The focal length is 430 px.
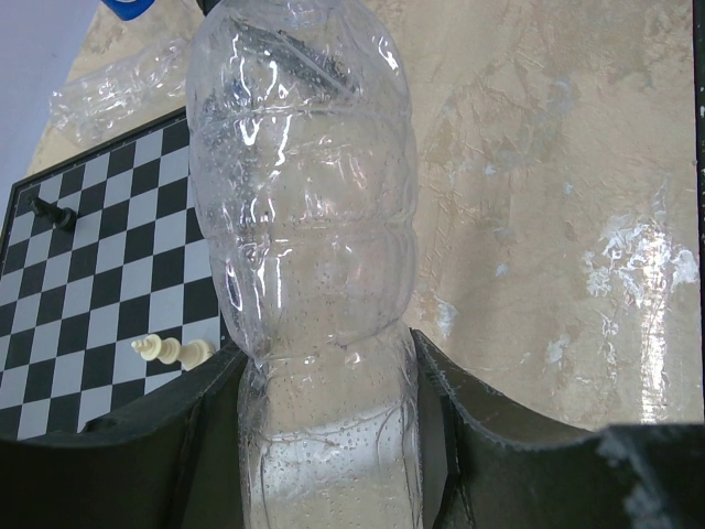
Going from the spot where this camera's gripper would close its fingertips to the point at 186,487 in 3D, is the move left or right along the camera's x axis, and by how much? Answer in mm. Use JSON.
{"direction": "left", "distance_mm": 24}

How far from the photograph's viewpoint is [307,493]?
0.09 meters

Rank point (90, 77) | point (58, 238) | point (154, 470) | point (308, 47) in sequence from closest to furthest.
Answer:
point (154, 470) → point (308, 47) → point (58, 238) → point (90, 77)

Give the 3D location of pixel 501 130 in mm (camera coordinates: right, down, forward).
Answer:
(105, -101, 315)

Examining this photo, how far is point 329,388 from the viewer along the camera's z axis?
3.56 inches

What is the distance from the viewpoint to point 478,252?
292 millimetres

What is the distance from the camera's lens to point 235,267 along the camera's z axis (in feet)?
0.29

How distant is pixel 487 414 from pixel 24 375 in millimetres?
461

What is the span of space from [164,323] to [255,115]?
305mm

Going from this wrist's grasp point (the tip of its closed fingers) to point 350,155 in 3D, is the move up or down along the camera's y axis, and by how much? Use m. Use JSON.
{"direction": "up", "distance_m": 0.047}

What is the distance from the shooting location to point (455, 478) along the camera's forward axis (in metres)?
0.08

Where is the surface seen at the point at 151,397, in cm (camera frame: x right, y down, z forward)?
(-4.3, 2.7, 8.9)

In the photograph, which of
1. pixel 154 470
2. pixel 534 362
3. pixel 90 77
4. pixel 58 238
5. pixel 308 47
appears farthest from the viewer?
pixel 90 77

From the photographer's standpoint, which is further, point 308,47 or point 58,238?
point 58,238

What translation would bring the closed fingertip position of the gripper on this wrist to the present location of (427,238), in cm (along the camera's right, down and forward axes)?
(5.7, -4.6, 16.1)

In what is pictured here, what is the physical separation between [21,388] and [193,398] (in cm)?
41.4

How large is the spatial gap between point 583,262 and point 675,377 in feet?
0.26

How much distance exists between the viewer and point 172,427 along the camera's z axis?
0.244 ft

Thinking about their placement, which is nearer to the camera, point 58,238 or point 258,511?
point 258,511

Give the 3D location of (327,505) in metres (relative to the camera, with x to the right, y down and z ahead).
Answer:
(-0.007, 0.051, 0.091)

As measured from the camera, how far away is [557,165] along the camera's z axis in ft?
0.95

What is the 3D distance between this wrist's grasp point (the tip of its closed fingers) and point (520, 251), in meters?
0.18

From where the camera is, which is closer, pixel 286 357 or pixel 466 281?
pixel 286 357

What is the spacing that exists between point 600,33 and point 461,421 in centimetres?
34.5

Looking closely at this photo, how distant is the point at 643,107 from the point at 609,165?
0.05 metres

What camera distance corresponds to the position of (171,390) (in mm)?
92

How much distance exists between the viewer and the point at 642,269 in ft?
0.83
